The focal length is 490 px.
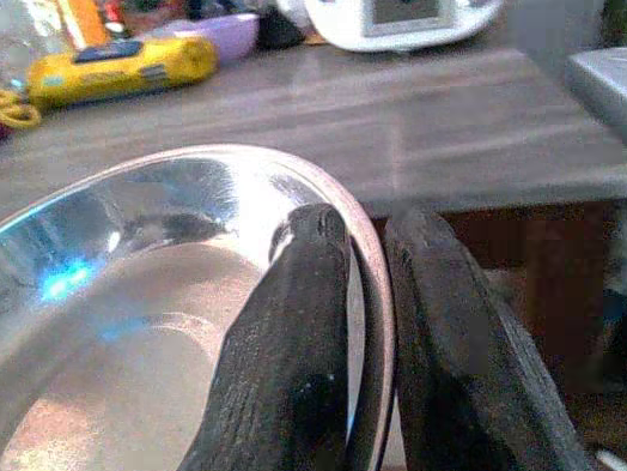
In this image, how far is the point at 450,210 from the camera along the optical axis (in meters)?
0.312

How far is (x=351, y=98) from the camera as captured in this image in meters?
0.507

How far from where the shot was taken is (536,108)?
0.395 meters

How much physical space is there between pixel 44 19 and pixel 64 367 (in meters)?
0.967

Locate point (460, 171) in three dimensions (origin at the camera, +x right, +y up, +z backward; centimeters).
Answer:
(10.1, 4.4, -32.8)

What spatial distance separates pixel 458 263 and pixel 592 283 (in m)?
0.333

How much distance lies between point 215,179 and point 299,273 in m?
0.100

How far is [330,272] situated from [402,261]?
14 mm

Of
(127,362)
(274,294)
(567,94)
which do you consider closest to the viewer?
(274,294)

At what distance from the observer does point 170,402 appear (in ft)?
0.463

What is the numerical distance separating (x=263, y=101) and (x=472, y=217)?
12.68 inches

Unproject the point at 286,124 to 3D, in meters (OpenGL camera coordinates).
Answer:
(-0.026, 0.109, -0.475)

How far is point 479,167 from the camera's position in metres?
0.328

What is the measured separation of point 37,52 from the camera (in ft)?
3.127

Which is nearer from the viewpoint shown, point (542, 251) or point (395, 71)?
point (542, 251)

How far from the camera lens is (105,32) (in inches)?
32.05

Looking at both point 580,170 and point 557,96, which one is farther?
point 557,96

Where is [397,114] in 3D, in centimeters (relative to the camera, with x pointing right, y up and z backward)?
(7.8, 11.1, -44.0)

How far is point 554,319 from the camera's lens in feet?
1.243

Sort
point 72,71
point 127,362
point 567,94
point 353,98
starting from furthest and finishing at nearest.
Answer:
1. point 72,71
2. point 353,98
3. point 567,94
4. point 127,362

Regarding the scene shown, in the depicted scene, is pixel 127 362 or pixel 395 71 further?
pixel 395 71

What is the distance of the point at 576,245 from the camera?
0.327 m

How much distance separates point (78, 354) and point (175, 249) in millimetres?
47
